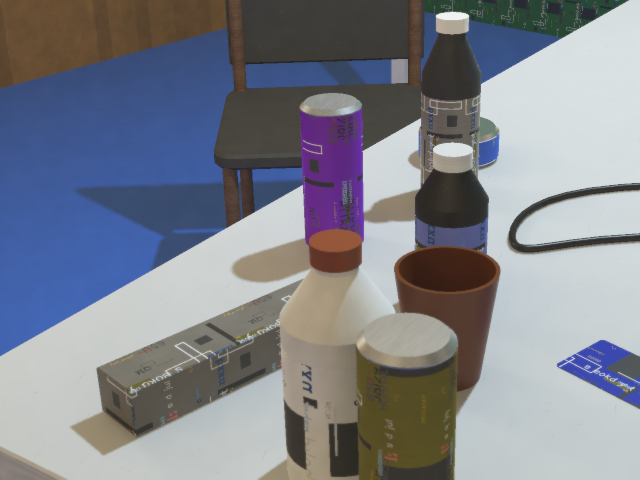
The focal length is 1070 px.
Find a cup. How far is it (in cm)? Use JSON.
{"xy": [452, 306], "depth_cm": 70.6}
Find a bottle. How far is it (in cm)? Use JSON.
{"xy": [450, 92], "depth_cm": 98.7}
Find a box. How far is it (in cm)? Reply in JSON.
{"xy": [194, 365], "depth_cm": 72.4}
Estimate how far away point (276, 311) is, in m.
0.785
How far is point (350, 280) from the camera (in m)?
0.602
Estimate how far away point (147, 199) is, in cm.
298.6
